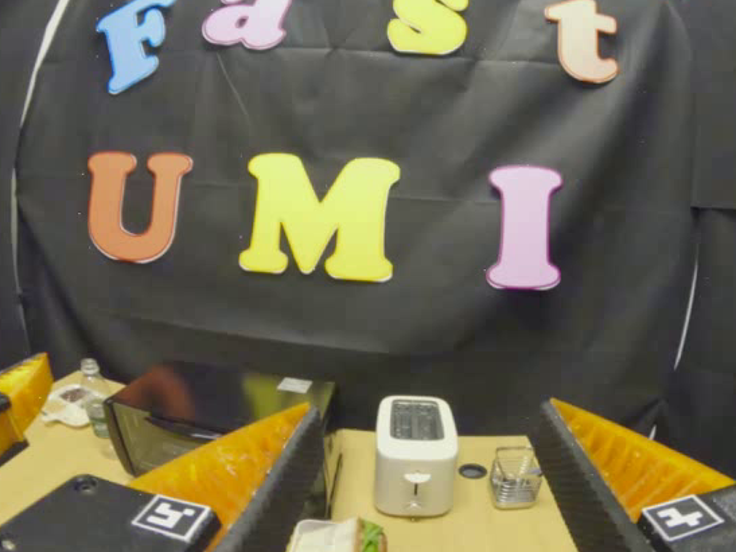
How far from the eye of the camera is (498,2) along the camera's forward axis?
2.840 feet

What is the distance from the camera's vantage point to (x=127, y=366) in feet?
3.533

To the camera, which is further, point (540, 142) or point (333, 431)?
point (540, 142)

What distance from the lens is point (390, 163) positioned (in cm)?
96.1

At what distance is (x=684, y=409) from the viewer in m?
0.819

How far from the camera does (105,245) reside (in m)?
1.048

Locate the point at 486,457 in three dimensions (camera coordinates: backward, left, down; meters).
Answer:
(-0.791, -0.229, 0.425)

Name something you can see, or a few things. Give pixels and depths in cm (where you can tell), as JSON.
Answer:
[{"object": "small wire basket", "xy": [514, 478]}, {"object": "white toaster", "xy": [415, 451], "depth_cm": 58.3}, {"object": "oven", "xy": [193, 411], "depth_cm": 59.1}, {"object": "small dish", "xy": [67, 405], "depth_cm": 79.4}]

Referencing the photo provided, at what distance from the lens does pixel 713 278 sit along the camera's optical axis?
30.10 inches

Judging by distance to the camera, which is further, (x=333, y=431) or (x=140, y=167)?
(x=140, y=167)

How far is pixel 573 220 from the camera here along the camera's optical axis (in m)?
0.907

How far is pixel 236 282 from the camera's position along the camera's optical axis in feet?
3.358

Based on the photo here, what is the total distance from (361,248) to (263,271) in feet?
0.805

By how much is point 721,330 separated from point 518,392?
20.42 inches

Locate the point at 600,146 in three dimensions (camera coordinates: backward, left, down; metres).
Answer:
(-0.862, -0.539, -0.339)

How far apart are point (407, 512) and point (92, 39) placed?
1.608 metres

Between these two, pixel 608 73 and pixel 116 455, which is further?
pixel 608 73

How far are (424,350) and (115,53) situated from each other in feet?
4.238
